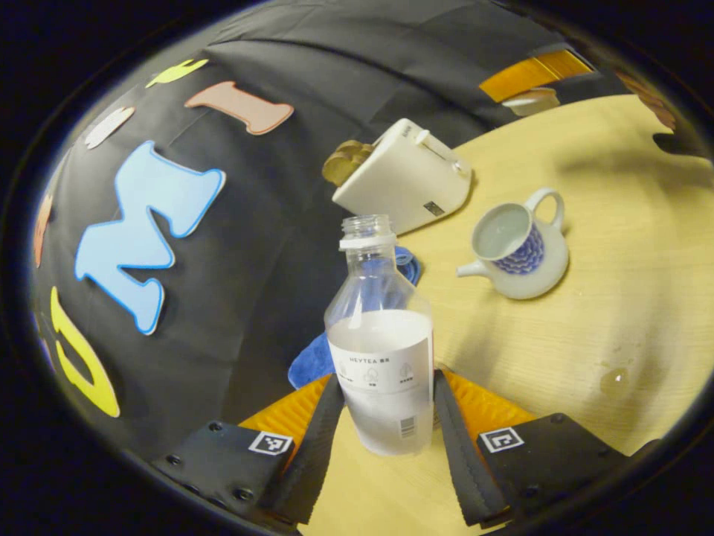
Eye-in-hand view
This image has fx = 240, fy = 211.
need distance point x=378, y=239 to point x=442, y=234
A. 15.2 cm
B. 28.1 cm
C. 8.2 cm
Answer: B
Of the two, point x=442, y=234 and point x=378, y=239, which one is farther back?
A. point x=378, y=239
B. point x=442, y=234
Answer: B
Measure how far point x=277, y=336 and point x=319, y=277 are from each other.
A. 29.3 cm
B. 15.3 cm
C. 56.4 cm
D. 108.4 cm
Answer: B
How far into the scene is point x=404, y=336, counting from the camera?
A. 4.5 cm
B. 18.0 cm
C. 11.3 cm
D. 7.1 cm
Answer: C
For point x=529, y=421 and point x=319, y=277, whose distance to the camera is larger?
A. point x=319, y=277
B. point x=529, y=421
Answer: A
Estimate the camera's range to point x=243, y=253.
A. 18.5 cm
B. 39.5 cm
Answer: B
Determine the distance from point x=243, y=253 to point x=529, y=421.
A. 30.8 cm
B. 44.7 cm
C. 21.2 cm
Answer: B
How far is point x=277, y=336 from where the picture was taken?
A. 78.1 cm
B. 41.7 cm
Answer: B
